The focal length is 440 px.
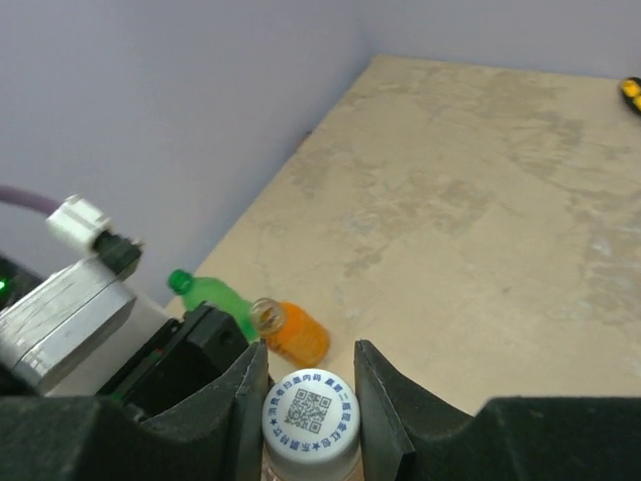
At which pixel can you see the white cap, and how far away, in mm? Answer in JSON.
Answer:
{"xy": [311, 412], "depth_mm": 101}

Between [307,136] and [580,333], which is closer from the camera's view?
[580,333]

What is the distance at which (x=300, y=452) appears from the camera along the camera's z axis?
9.4 centimetres

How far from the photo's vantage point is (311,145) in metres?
0.824

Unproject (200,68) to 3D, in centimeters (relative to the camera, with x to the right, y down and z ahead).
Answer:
(-19.0, -27.2, 69.3)

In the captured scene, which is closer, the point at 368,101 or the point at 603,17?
the point at 603,17

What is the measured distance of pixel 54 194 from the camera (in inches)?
24.66

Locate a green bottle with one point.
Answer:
[210, 295]

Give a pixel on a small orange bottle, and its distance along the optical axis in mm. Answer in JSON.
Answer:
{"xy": [295, 339], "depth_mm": 514}

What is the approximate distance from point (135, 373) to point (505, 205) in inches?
19.49

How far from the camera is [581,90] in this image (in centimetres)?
59.4

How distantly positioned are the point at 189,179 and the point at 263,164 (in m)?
0.149

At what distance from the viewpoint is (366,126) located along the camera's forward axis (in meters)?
0.775

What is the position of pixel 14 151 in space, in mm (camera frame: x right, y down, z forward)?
(-408, -119, 578)

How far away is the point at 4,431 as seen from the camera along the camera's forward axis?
0.032m

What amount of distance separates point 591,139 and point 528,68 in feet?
0.591

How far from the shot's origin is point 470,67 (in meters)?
0.729

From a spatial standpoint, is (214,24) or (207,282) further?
(214,24)

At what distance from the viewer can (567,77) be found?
2.031ft

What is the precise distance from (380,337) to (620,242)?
284 mm
